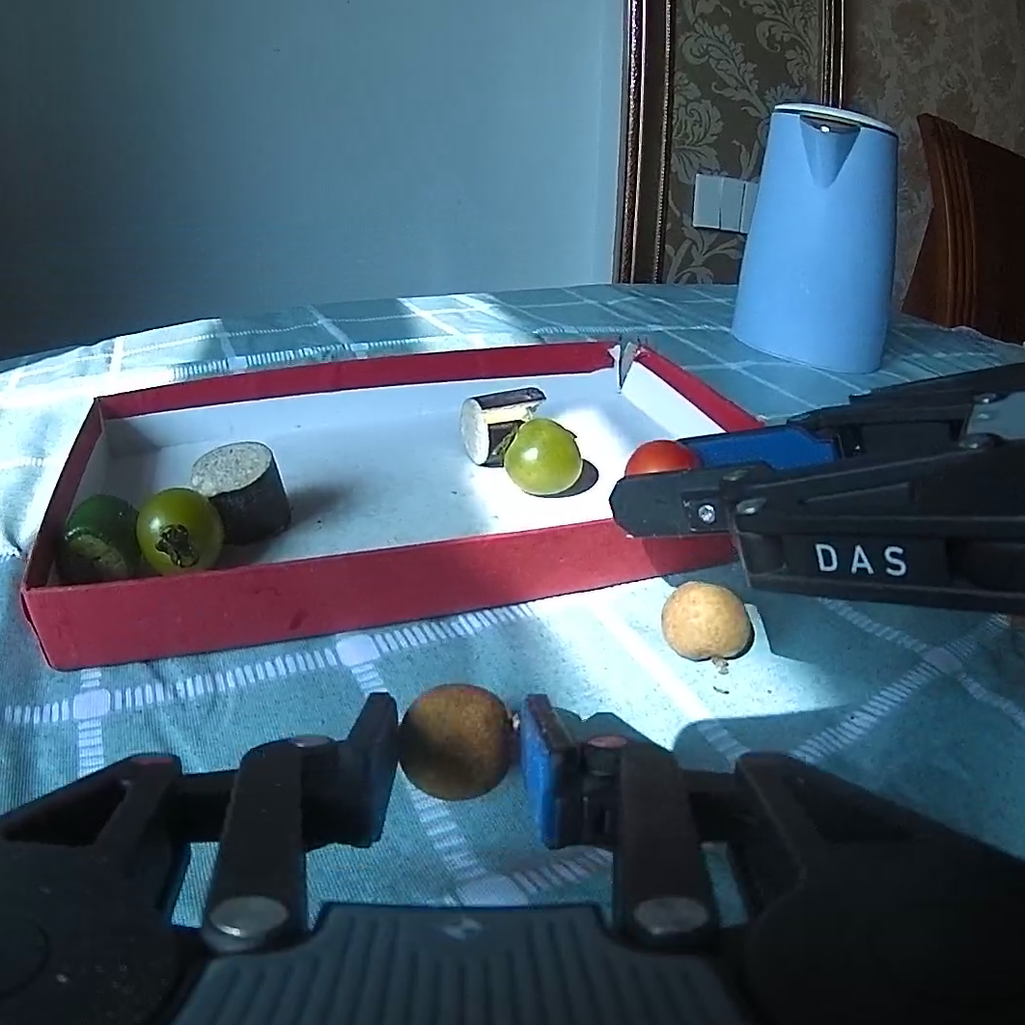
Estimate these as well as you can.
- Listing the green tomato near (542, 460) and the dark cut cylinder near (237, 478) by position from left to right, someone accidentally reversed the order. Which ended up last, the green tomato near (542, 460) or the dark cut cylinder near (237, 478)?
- the dark cut cylinder
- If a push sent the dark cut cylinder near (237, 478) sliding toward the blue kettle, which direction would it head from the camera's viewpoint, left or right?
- right
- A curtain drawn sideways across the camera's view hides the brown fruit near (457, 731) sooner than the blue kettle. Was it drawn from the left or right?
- left
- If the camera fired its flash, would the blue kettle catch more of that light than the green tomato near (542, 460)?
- no
